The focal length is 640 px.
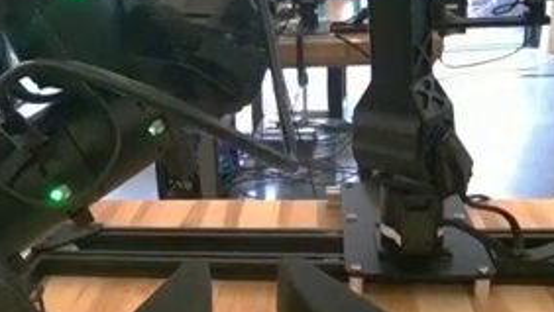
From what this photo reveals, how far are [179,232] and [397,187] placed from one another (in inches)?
9.13

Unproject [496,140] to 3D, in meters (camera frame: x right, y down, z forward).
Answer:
(1.046, -0.073, 3.255)

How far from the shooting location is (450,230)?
2.062 feet

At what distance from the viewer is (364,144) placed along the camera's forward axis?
1.891ft

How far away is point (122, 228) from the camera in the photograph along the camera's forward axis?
0.68 meters

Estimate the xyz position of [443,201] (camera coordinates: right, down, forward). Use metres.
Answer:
(0.144, 0.040, 0.585)

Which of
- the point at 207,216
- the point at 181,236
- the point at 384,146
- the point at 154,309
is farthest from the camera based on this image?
the point at 207,216

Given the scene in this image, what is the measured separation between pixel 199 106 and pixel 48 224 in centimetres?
10.1

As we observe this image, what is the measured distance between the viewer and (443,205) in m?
0.59

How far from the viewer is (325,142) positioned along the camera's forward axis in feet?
9.55

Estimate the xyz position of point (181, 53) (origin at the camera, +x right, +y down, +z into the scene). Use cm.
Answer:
(-4.9, -5.2, 32.4)

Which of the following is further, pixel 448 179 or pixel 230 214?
pixel 230 214

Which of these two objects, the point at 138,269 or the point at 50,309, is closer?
the point at 50,309

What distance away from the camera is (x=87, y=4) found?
282 millimetres

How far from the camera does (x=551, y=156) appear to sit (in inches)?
118.87

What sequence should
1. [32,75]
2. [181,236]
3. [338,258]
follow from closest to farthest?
[32,75] → [338,258] → [181,236]

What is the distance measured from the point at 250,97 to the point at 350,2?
5.646 ft

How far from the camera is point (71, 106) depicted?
29.6 centimetres

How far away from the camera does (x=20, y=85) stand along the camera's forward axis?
0.28 m

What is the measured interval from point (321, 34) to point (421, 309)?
4.701 feet

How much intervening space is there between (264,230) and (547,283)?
263mm

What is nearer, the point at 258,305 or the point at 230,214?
the point at 258,305

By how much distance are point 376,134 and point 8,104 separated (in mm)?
350
